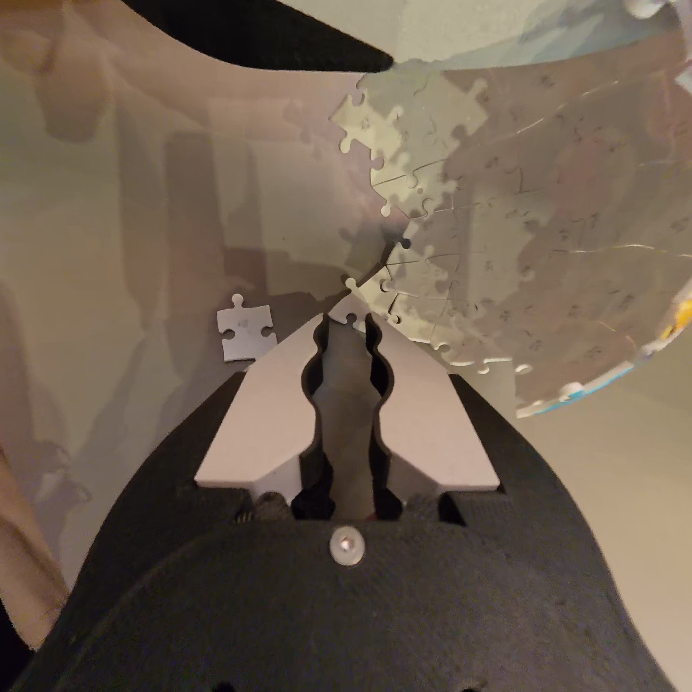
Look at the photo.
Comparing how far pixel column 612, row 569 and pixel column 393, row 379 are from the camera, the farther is pixel column 612, row 569.
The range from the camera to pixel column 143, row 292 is 6.0 inches.
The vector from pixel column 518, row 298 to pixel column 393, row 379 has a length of 2.9 inches.
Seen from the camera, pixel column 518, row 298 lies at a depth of 4.9 inches.
